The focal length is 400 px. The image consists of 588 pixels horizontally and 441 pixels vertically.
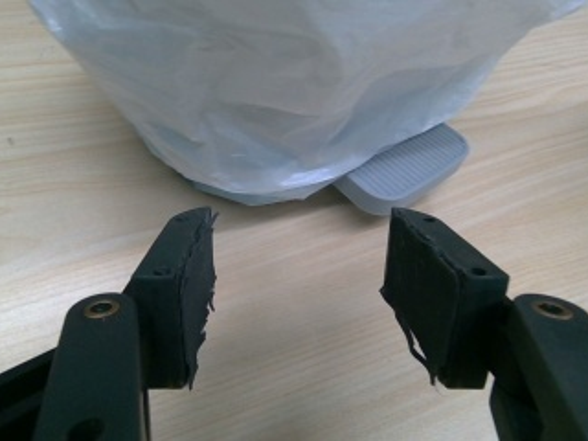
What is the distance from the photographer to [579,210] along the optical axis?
0.224 metres

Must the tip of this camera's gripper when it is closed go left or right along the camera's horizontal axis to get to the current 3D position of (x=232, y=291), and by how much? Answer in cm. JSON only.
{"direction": "left", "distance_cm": 2.7}

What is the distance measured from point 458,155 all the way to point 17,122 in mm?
223

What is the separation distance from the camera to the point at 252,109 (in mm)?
125

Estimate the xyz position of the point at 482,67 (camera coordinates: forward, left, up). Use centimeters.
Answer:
(18.0, -8.2, 6.8)

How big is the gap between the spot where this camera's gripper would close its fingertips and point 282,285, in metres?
0.057

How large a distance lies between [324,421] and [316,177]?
89 mm

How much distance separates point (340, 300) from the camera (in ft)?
0.547

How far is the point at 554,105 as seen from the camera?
29.1 cm

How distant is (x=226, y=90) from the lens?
0.117 m

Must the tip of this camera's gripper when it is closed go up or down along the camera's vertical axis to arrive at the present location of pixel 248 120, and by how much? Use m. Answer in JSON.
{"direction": "up", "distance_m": 0.041}

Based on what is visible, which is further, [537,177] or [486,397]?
[537,177]

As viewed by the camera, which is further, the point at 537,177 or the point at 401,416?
the point at 537,177

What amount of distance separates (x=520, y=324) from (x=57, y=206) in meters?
0.179

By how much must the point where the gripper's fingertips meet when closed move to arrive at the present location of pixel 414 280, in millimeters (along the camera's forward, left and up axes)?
(-22, -25, -6)

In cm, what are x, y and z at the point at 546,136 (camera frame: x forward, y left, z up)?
(26.4, -16.1, 5.3)

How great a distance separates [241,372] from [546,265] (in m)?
0.151

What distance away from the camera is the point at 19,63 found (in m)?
0.229

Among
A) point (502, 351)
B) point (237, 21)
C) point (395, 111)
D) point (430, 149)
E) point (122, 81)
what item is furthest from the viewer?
point (430, 149)

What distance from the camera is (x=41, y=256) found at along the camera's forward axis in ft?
0.512

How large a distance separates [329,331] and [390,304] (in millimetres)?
58

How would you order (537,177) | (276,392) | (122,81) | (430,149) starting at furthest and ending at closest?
(537,177)
(430,149)
(276,392)
(122,81)

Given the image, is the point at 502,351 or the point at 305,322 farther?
the point at 305,322

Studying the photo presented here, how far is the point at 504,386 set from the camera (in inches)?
2.86

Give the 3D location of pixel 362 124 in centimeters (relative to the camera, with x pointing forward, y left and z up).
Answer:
(15.5, -2.6, 3.7)

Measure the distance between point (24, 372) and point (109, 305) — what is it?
1.6 cm

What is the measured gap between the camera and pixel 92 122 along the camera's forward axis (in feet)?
0.681
